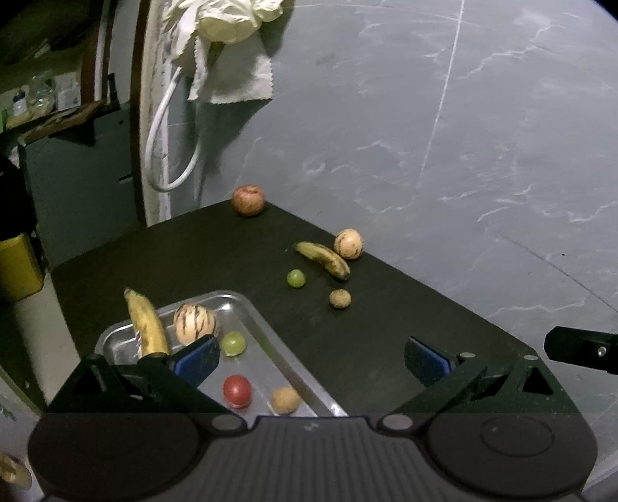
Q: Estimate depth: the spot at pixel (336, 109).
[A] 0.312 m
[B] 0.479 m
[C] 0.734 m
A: B
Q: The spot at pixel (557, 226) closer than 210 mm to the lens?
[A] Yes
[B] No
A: B
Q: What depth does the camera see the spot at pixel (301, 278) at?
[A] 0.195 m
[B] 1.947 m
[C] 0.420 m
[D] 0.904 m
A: C
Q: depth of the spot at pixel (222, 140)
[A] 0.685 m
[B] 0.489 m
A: A
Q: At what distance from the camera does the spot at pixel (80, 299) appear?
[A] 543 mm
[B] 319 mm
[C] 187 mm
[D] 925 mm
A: B
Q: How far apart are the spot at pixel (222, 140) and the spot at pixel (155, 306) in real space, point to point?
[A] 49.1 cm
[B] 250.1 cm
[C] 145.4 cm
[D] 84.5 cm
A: A
